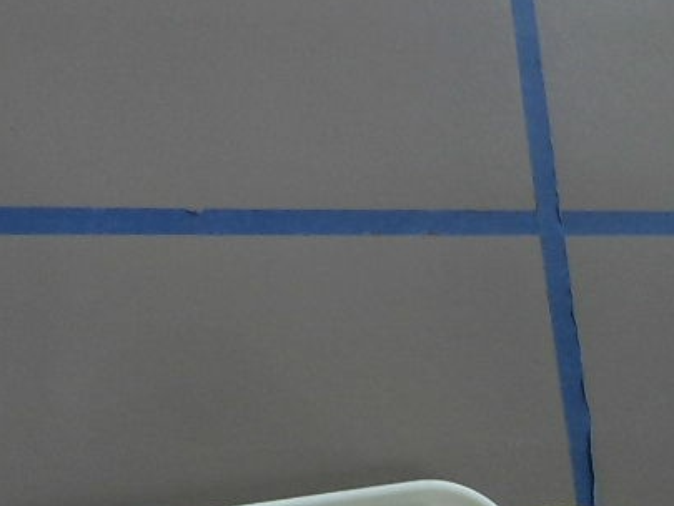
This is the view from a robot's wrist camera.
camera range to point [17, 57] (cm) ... 28
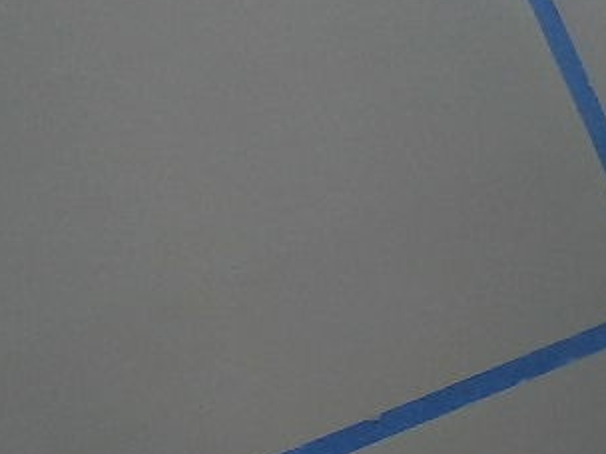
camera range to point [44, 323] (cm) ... 38
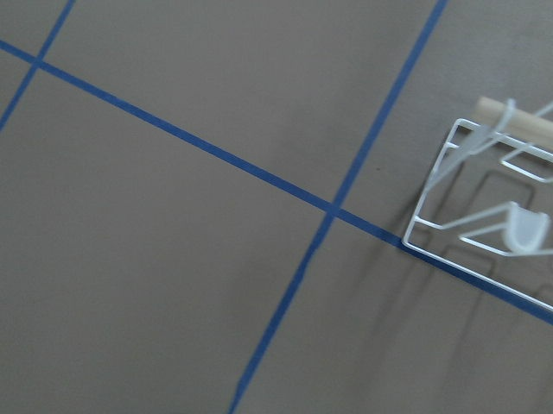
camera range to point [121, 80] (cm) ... 46
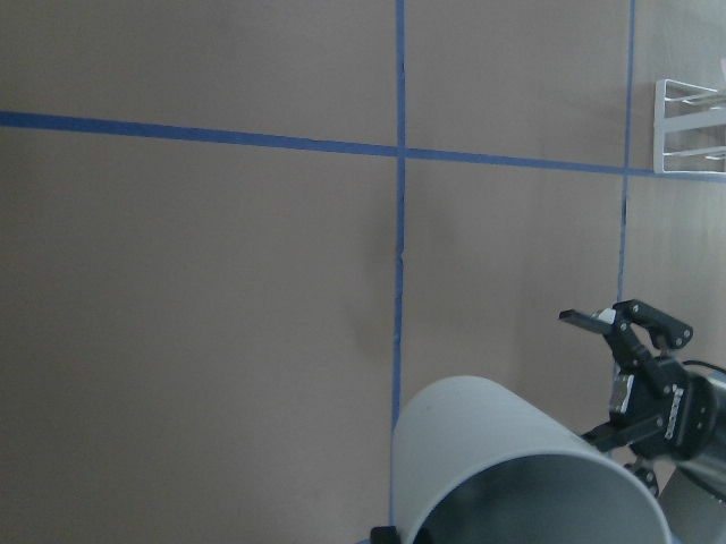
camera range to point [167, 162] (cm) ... 40
